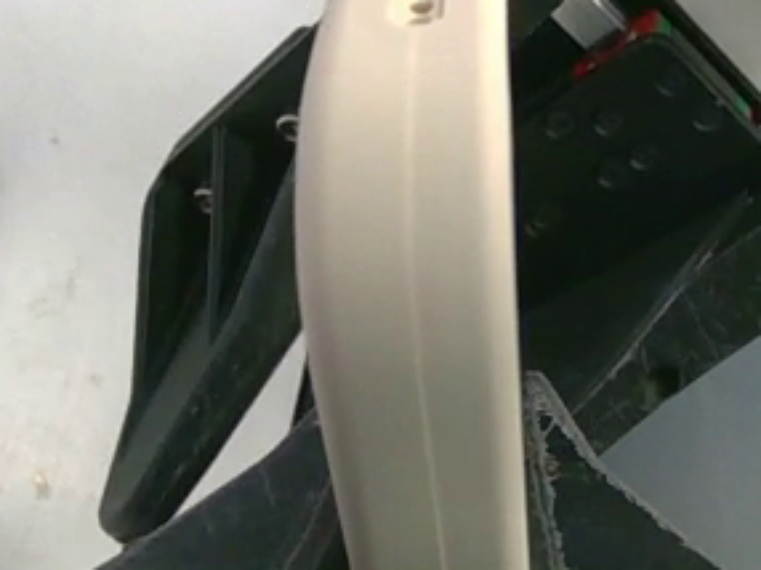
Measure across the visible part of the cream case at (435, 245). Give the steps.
Physical size ≈ 1.3 cm
Opposite edges: (296, 251), (511, 243)
Apparent size = √((511 − 296)² + (251 − 243)²) = 215 px
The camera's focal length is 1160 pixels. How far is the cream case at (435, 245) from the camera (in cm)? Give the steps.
Distance = focal length × physical size ÷ apparent size = 1160 × 1.3 ÷ 215 = 7.0 cm
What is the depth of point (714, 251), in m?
0.214
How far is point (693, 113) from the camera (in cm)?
21.1
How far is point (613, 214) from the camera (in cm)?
22.8
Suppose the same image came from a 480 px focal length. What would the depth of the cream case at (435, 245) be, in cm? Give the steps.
Distance = focal length × physical size ÷ apparent size = 480 × 1.3 ÷ 215 = 2.9 cm
